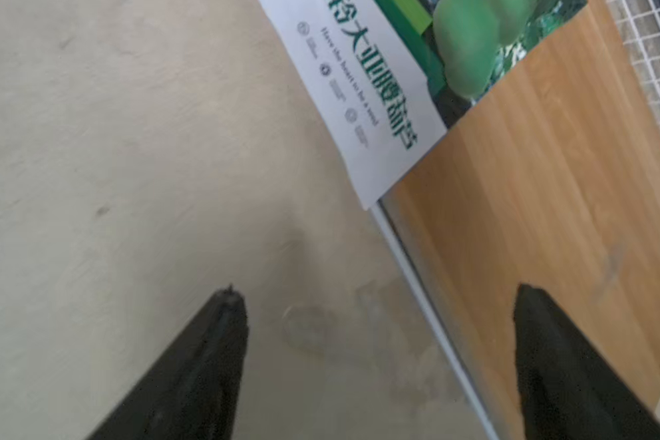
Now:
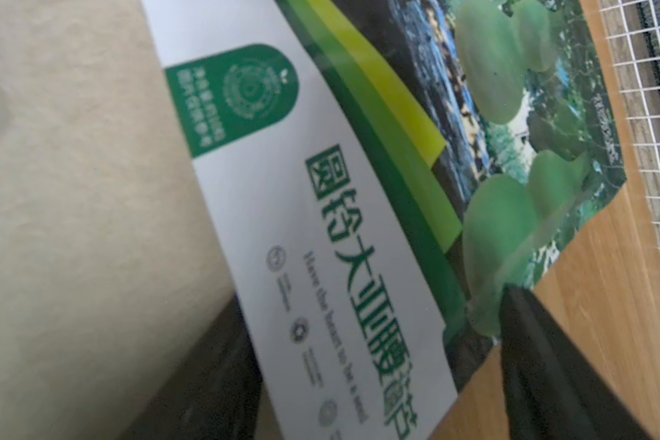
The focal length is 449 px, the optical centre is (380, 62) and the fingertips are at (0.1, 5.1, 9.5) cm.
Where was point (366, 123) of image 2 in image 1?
out of view
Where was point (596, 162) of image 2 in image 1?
out of view
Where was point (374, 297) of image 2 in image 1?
[372, 57]
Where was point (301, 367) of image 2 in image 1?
[329, 88]
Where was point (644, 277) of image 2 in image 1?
[617, 84]
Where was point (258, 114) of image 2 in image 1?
out of view
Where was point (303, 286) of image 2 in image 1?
[323, 46]
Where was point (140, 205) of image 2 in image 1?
out of view
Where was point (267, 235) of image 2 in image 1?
[295, 15]
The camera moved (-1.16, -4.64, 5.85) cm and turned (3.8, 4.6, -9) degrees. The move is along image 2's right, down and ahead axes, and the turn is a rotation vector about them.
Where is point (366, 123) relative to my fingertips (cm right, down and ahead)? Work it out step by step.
In image 1: out of view, so can't triangulate
Depth by eye ≈ 10.9 cm
Right of the camera = (x − centre x) × depth / focal length = (366 − 380) × 10.9 / 449 = -0.3 cm
Down from the camera = (y − centre y) × depth / focal length = (123 − 62) × 10.9 / 449 = 1.5 cm
From the fingertips = (right, down, depth) − fingertips = (-0.3, 1.5, 10.9) − (0.1, 5.1, 9.5) = (-0.4, -3.6, 1.4) cm
Between the fingers? no
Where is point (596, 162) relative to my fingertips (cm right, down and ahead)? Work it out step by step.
In image 1: out of view, so can't triangulate
Depth by eye ≈ 18.9 cm
Right of the camera ≈ 9.1 cm
Down from the camera ≈ 3.9 cm
From the fingertips = (right, down, depth) − fingertips = (9.1, 3.9, 18.9) − (0.1, 5.1, 9.5) = (9.0, -1.2, 9.4) cm
Between the fingers? no
